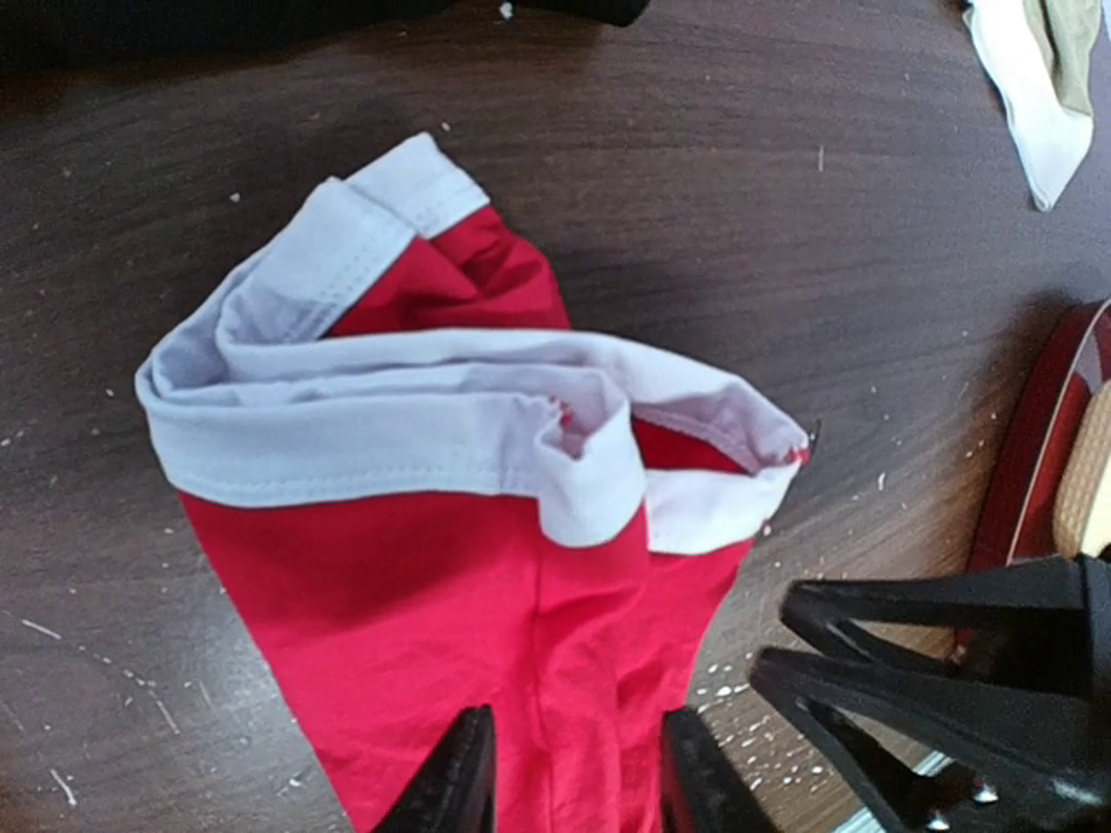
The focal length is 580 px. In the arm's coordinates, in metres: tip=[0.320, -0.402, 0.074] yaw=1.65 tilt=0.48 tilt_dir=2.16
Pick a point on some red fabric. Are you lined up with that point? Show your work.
Red fabric: pixel (394, 611)
Spot straight below the gripper: (512, 634)
Error right in the image ≈ -0.026 m
Error up in the image ≈ 0.013 m
Image right, in the arm's axes = (cos(yaw), sin(yaw)) = (cos(1.65), sin(1.65)) = (-0.079, 0.997)
Image up, in the arm's axes = (-sin(yaw), cos(yaw)) = (-0.997, -0.079)
Move = error right × image right + error up × image up = -0.026 × (-0.079, 0.997) + 0.013 × (-0.997, -0.079) = (-0.011, -0.027) m
Goal = tip + move = (0.320, -0.402) + (-0.011, -0.027) = (0.309, -0.429) m
Length of the move = √((-0.011)² + (-0.027)²) = 0.029 m
Lined up (within 0.02 m)? 0.029 ≥ 0.02, so no
